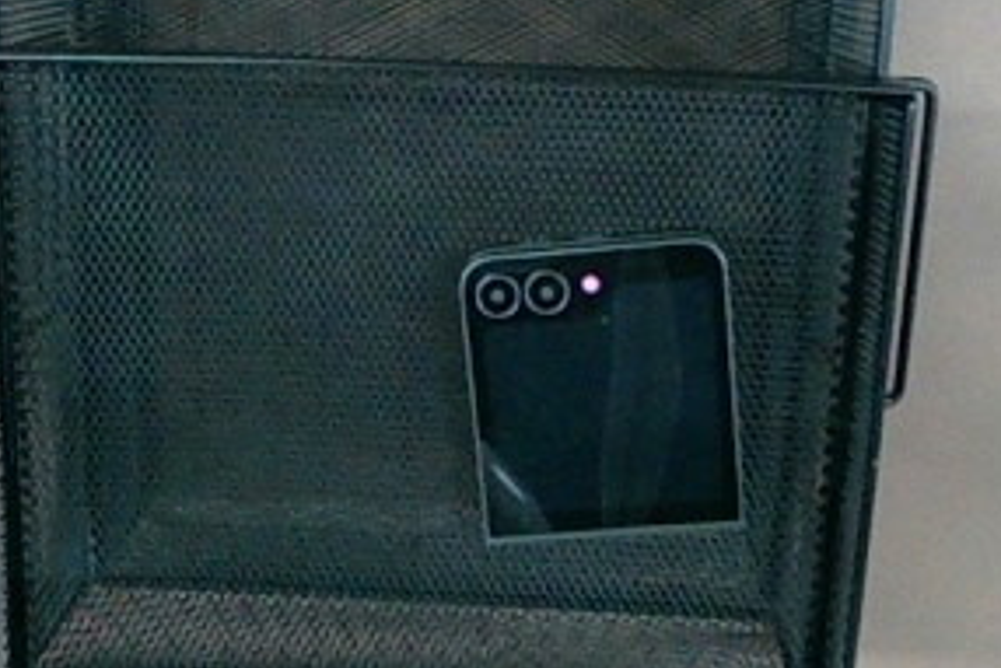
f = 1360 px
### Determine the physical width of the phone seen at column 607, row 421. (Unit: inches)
2.8 inches

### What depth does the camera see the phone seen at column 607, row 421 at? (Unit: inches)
14.7 inches

